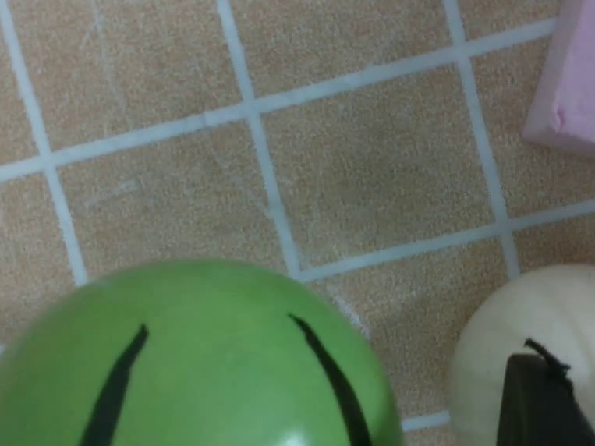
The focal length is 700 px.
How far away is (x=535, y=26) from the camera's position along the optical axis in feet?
0.498

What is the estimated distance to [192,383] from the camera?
9.8cm

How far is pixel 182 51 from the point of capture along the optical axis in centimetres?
16.1

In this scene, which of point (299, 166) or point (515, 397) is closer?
point (515, 397)

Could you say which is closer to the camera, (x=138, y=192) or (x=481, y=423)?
(x=481, y=423)

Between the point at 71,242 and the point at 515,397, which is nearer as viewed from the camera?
the point at 515,397

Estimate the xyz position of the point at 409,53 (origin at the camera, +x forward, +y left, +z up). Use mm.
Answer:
(155, -25, 38)

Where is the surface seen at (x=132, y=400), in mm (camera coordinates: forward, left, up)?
(97, 22, -24)

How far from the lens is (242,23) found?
0.522 feet

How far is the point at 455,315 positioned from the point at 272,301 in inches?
2.47

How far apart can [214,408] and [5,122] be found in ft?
0.334

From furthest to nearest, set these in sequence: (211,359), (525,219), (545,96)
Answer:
(525,219) > (545,96) > (211,359)

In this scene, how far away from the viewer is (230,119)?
0.161 metres

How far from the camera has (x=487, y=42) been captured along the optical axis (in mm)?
153

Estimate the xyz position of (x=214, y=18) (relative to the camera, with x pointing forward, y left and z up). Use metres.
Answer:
(0.160, 0.018, 0.046)

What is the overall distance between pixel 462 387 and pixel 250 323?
0.196 feet

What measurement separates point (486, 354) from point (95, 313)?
0.249 feet

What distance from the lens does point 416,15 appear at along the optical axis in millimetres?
155

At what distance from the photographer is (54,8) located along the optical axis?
164mm

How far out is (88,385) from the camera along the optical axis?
0.327 feet

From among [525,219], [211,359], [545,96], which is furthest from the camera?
[525,219]

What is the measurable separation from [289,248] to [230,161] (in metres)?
0.024
